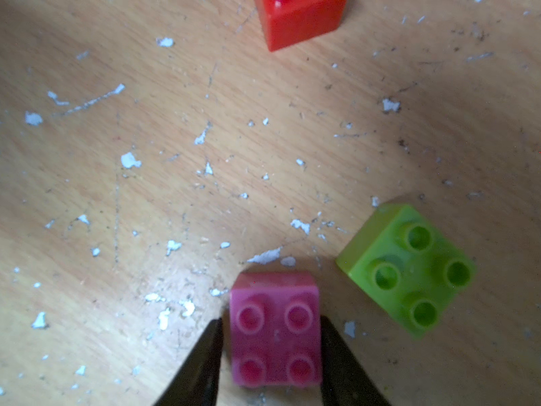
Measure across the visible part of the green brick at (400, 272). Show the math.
Actual span ≈ 3.1 cm
Opposite edges: (374, 301), (438, 231)
Span in the image = √((438 - 374)² + (301 - 231)²) = 95 px
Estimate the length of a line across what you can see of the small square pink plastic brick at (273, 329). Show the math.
Actual span ≈ 3.1 cm
Opposite edges: (230, 330), (320, 328)
Span in the image = √((320 - 230)² + (330 - 328)²) = 90 px
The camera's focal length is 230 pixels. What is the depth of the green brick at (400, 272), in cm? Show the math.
Depth = focal length · actual span / span in the image = 230 · 3.1 / 95 = 7.5 cm
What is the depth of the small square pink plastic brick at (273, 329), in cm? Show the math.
Depth = focal length · actual span / span in the image = 230 · 3.1 / 90 = 7.9 cm
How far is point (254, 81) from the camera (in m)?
0.10
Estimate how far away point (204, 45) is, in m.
0.10
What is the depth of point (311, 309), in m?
0.08
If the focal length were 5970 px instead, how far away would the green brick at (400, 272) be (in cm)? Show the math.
Depth = focal length · actual span / span in the image = 5970 · 3.1 / 95 = 194.8 cm
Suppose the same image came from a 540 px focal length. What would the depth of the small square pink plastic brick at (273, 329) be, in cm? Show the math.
Depth = focal length · actual span / span in the image = 540 · 3.1 / 90 = 18.6 cm
